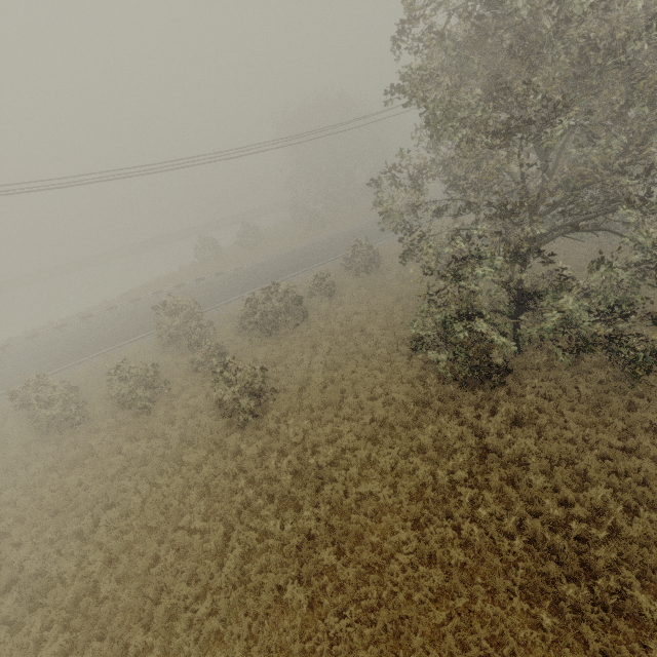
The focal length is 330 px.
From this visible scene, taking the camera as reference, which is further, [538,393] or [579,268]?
[579,268]

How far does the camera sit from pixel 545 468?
35.1 ft

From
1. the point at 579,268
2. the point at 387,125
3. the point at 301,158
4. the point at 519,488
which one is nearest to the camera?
the point at 519,488

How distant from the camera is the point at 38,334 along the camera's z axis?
89.4 ft

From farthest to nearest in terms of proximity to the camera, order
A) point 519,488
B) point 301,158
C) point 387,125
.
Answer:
point 387,125 → point 301,158 → point 519,488

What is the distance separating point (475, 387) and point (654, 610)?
7.48 meters

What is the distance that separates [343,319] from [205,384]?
9.31m

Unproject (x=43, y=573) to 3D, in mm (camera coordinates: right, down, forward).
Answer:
(-9539, 8198, 11000)

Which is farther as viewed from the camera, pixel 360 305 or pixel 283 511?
pixel 360 305

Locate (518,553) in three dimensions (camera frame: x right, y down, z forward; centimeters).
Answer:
(506, 599, 873)

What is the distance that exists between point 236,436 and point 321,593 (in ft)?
22.2

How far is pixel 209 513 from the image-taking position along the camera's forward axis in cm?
1174

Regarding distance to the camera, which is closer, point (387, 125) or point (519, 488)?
point (519, 488)

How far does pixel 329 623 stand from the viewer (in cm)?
823

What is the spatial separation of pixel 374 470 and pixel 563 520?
18.2ft

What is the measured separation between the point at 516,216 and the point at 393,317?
10.6 meters

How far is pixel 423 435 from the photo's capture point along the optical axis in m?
12.9

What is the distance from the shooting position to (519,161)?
962cm

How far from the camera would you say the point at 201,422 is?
49.5 feet

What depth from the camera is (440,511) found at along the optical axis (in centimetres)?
984
